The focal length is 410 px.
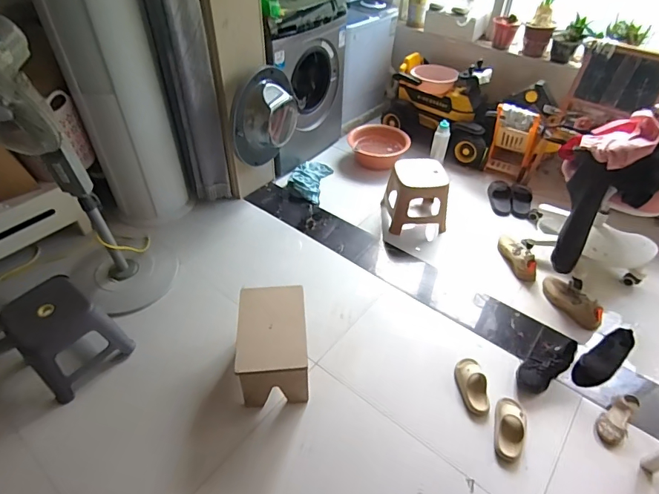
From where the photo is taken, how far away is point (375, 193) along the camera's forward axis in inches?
86.30

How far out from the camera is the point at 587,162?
1486 mm

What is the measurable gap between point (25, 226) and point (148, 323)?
0.63 meters

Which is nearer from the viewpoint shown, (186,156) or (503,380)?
(503,380)

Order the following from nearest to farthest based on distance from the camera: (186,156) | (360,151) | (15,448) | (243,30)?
(15,448), (243,30), (186,156), (360,151)

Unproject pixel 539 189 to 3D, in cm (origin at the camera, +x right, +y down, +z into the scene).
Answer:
(117.8, -32.2, 232.3)

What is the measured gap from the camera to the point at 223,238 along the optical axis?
1.86 m

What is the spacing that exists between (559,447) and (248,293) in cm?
107.6

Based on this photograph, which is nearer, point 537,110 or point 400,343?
point 400,343

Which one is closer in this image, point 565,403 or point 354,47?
point 565,403

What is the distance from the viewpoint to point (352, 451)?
1263mm

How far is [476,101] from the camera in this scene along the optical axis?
7.663ft

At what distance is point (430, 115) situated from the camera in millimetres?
2528

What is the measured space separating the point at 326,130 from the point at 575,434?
1.92 metres

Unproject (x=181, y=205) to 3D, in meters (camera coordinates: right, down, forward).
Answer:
(-0.730, -0.203, 2.046)

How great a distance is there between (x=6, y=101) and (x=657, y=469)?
2.12m

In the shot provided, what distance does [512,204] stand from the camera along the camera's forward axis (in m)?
2.11

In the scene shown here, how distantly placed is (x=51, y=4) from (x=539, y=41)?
7.479 ft

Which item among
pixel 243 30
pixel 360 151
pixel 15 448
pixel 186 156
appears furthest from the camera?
pixel 360 151

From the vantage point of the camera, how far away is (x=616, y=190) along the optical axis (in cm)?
143.1

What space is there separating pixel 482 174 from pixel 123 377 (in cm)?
203.9

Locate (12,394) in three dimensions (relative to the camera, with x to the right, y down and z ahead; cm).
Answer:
(-100.2, 46.5, 131.0)

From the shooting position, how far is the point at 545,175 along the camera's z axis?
229.1 cm
